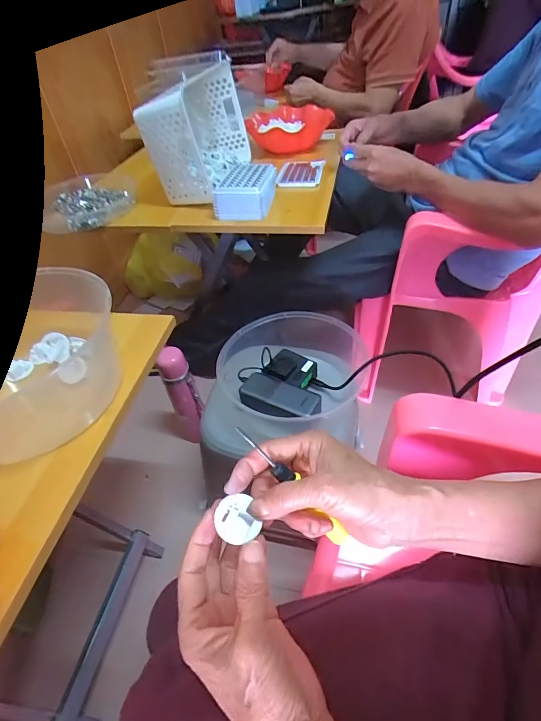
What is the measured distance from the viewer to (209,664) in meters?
0.22

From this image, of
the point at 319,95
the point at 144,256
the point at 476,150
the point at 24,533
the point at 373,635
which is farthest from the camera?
the point at 144,256

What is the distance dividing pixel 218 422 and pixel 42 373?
0.861ft

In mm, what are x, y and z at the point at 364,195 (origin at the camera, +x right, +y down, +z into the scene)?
(204, -357, 819)

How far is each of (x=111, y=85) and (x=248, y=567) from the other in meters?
1.58

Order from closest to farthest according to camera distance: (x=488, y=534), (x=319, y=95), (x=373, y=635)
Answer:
(x=488, y=534)
(x=373, y=635)
(x=319, y=95)

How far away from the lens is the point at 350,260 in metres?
0.77

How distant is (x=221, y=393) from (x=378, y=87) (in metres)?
1.03

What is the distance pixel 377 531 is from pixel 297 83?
54.62 inches

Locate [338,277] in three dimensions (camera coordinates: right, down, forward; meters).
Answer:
(0.142, -0.174, 0.790)

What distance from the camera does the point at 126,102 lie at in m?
1.33

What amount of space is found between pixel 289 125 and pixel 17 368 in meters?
0.89

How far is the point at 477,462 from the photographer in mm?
374

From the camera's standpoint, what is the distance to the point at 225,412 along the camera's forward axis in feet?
2.02

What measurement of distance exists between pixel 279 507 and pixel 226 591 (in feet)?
0.25

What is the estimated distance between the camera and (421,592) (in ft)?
1.01

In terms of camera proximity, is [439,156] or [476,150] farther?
[439,156]

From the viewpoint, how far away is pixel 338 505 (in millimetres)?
245

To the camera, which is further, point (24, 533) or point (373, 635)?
point (24, 533)

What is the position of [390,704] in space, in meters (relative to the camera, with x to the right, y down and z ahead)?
(0.084, 0.240, 0.263)

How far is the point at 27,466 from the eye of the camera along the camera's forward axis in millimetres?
368

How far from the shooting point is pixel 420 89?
1450 mm

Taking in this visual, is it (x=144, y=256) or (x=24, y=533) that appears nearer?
(x=24, y=533)
